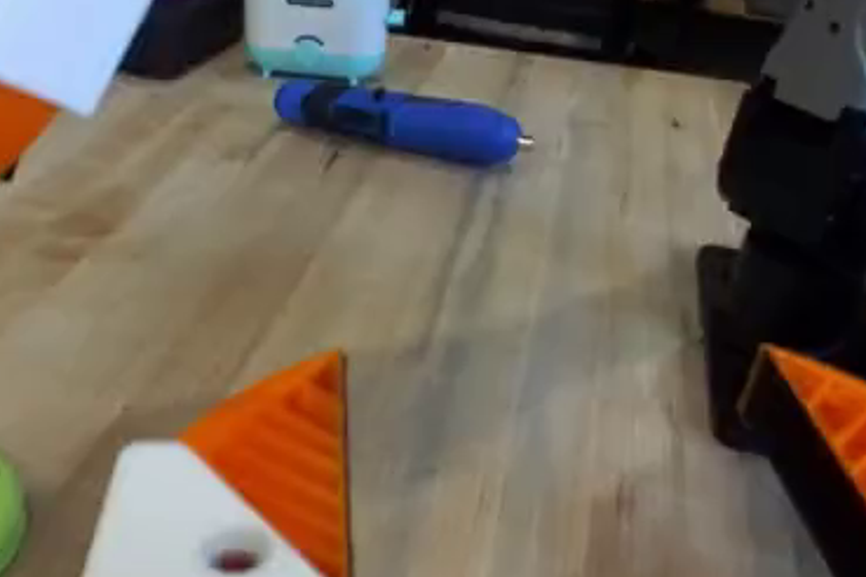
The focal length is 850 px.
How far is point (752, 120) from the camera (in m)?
0.418
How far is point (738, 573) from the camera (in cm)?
36.5
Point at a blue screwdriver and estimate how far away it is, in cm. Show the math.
Pixel: (447, 130)
Opposite edges: (278, 92), (528, 146)
Size in pixels = sqrt((528 - 278)^2 + (146 - 92)^2) = 256 px
Actual size ≈ 20.9 cm
Depth = focal length * actual size / size in pixels = 850 * 20.9 / 256 = 69.4 cm
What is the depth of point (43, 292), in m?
0.507
